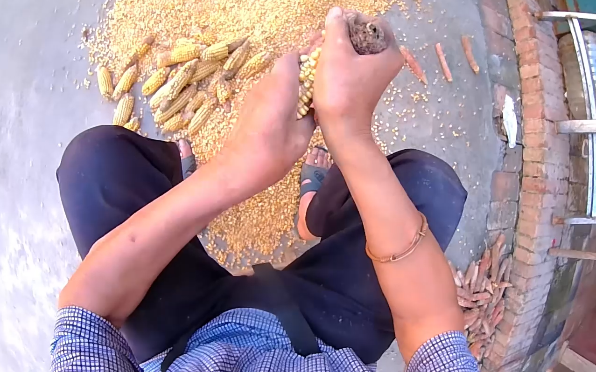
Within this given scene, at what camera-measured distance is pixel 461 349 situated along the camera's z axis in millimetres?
224

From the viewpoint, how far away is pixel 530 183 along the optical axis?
31.92 inches

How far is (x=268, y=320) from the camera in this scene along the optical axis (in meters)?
0.343

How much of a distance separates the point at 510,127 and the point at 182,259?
3.620 feet

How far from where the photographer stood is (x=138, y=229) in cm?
21.6

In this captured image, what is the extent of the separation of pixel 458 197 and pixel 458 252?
0.701m

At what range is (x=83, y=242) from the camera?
25.4 cm

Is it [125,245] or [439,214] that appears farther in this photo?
[439,214]

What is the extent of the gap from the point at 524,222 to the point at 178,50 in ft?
4.185

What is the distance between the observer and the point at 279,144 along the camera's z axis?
225mm

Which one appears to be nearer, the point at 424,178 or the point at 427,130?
the point at 424,178

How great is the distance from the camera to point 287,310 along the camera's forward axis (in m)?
0.361

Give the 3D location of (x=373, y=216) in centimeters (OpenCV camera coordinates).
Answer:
(7.1, 2.8, 26.2)

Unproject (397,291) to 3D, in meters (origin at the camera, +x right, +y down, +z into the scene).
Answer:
(0.105, 0.111, 0.277)

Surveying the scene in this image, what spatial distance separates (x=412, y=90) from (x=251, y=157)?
721 millimetres

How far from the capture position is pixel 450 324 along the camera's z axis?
0.838 feet

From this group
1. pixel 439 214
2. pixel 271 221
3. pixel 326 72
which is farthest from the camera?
pixel 271 221

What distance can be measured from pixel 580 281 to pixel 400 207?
4.957 ft

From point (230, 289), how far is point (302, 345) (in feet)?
0.459

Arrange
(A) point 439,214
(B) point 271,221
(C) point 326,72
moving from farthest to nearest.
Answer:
(B) point 271,221 > (A) point 439,214 > (C) point 326,72

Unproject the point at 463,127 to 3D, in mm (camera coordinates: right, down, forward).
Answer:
(539, -201, 821)

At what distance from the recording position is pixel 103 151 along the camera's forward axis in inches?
9.41

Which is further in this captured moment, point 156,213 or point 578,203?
point 578,203
